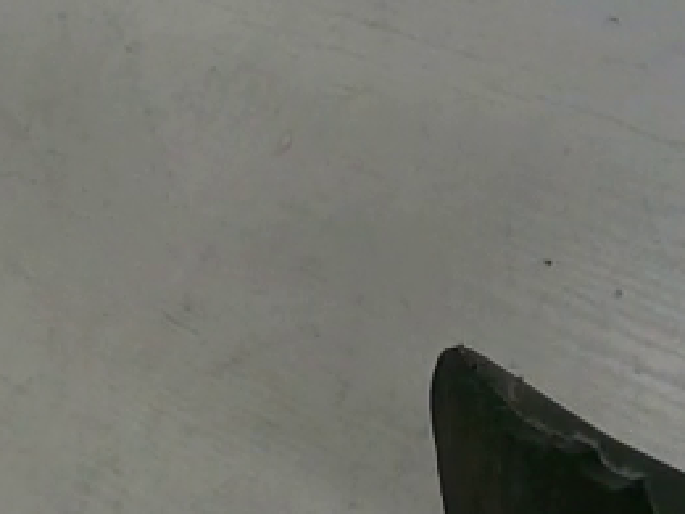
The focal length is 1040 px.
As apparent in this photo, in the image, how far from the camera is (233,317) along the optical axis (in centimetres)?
28.9

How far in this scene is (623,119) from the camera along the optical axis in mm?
268

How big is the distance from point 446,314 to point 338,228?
0.125 feet

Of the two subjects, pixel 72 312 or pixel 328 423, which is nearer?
pixel 328 423

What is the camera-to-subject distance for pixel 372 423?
0.272m

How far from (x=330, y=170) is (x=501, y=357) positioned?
0.069 m

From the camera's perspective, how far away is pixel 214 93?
0.304 metres

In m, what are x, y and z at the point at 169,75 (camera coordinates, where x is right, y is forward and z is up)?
(-0.053, 0.309, 0.055)

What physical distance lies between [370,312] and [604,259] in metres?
0.060

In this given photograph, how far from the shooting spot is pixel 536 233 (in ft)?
0.883

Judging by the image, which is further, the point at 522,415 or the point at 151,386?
the point at 151,386

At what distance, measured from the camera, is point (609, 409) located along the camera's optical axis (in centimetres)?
25.6

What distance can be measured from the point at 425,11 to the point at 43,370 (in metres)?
0.152

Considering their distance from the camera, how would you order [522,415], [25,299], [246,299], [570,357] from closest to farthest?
[522,415] → [570,357] → [246,299] → [25,299]

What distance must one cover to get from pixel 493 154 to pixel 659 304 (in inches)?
2.20

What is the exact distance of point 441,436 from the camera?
5.89 inches

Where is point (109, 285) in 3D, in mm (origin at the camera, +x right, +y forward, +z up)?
(-70, 302, -9)

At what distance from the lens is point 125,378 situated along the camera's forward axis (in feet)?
0.966

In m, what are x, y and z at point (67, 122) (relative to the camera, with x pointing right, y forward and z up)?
(-0.087, 0.317, 0.042)

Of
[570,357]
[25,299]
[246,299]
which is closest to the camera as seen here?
[570,357]

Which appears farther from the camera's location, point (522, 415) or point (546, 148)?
point (546, 148)

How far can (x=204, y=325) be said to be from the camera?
290 mm
